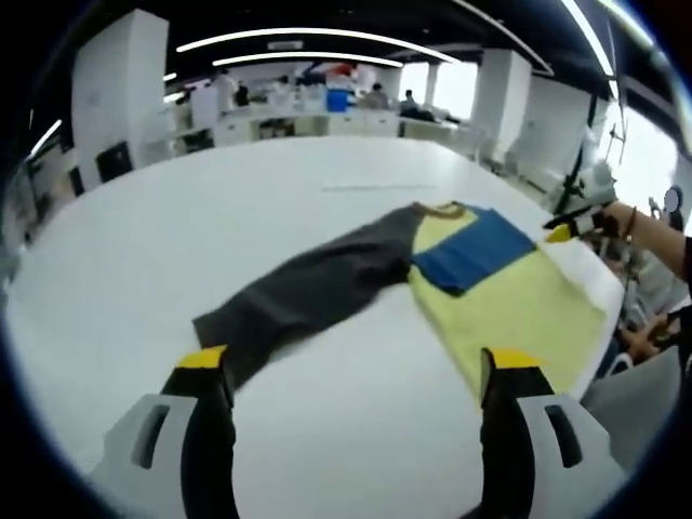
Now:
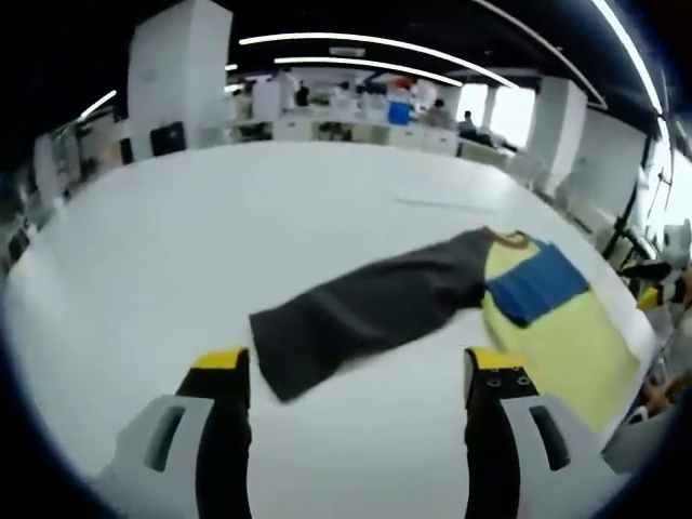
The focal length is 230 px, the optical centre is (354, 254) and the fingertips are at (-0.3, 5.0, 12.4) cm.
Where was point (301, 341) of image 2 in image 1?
[238, 337]
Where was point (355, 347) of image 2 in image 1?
[279, 336]
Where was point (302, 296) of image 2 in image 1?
[237, 296]
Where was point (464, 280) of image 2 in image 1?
[388, 258]
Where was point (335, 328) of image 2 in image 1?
[266, 320]
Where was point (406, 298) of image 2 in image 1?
[329, 284]
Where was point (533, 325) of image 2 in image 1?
[469, 293]
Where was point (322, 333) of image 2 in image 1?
[255, 328]
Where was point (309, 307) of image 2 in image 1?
[244, 305]
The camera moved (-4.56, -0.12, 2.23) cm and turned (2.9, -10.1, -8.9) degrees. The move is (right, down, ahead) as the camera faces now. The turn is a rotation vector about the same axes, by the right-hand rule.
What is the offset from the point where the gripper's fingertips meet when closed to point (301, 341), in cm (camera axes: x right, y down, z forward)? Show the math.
In image 1: (238, 337)
Lens distortion: too large to triangulate
Depth: about 19.7 cm
Right of the camera: about -4.9 cm
Down from the camera: about 8.0 cm
From the fingertips = (right, down, depth) - fingertips = (-4.9, 8.0, 19.7) - (-0.3, 5.0, 12.4) = (-4.6, 3.0, 7.3) cm
Is that point where the fingertips would close? no
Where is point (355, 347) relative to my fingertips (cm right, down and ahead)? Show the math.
In image 1: (279, 336)
Lens distortion: too large to triangulate
Depth: about 19.9 cm
Right of the camera: about 0.0 cm
Down from the camera: about 8.6 cm
From the fingertips = (right, down, depth) - fingertips = (0.0, 8.6, 19.9) - (-0.3, 5.0, 12.4) = (0.3, 3.6, 7.5) cm
Is that point where the fingertips would close? no
